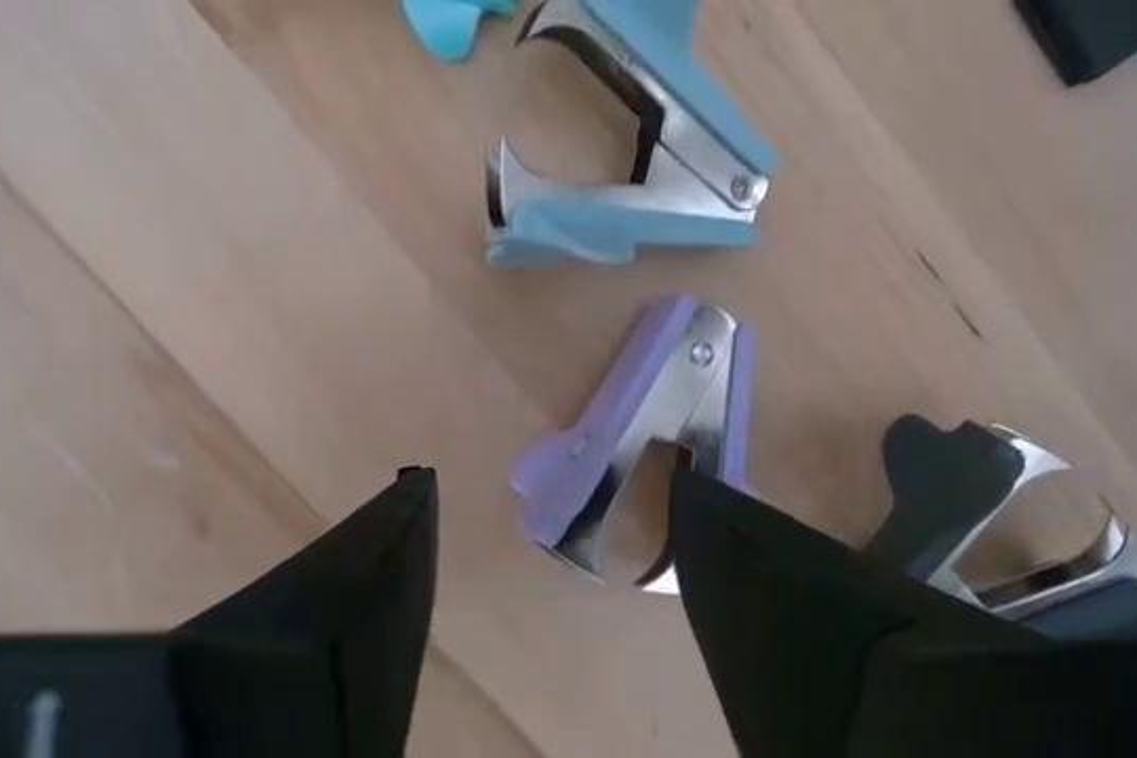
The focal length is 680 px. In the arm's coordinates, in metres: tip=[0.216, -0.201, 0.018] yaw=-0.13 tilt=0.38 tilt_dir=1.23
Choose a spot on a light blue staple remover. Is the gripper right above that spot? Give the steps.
Light blue staple remover: pixel (691, 192)
Where the gripper would land: (543, 491)
Gap right in the image ≈ 0.026 m
Gap up in the image ≈ 0.055 m
Image right, in the arm's axes = (cos(yaw), sin(yaw)) = (cos(-0.13), sin(-0.13)) = (0.992, -0.130)
Image up, in the arm's axes = (-sin(yaw), cos(yaw)) = (0.130, 0.992)
Move = gap right × image right + gap up × image up = 0.026 × (0.992, -0.130) + 0.055 × (0.130, 0.992) = (0.033, 0.051) m
Target = tip + move = (0.216, -0.201) + (0.033, 0.051) = (0.249, -0.150) m
Distance to move = √(0.033² + 0.051²) = 0.061 m
Lined up (within 0.02 m)? 0.061 ≥ 0.02, so no
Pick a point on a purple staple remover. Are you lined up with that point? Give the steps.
Purple staple remover: pixel (636, 430)
Where the gripper would land: (543, 491)
Gap right in the image ≈ 0.017 m
Gap up in the image ≈ 0.011 m
Image right, in the arm's axes = (cos(yaw), sin(yaw)) = (cos(-0.13), sin(-0.13)) = (0.992, -0.130)
Image up, in the arm's axes = (-sin(yaw), cos(yaw)) = (0.130, 0.992)
Move = gap right × image right + gap up × image up = 0.017 × (0.992, -0.130) + 0.011 × (0.130, 0.992) = (0.018, 0.009) m
Target = tip + move = (0.216, -0.201) + (0.018, 0.009) = (0.234, -0.192) m
Distance to move = √(0.018² + 0.009²) = 0.02012 m
Lined up (within 0.02 m)? 0.02012 ≥ 0.02, so no
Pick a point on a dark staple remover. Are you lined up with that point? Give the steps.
Dark staple remover: pixel (950, 489)
Where the gripper would land: (543, 491)
Gap right in the image ≈ 0.078 m
Gap up in the image ≈ 0.000 m
Image right, in the arm's axes = (cos(yaw), sin(yaw)) = (cos(-0.13), sin(-0.13)) = (0.992, -0.130)
Image up, in the arm's axes = (-sin(yaw), cos(yaw)) = (0.130, 0.992)
Move = gap right × image right + gap up × image up = 0.078 × (0.992, -0.130) + 0.000 × (0.130, 0.992) = (0.077, -0.010) m
Target = tip + move = (0.216, -0.201) + (0.077, -0.010) = (0.293, -0.211) m
Distance to move = √(0.077² + (-0.010)²) = 0.078 m
Lined up (within 0.02 m)? 0.078 ≥ 0.02, so no
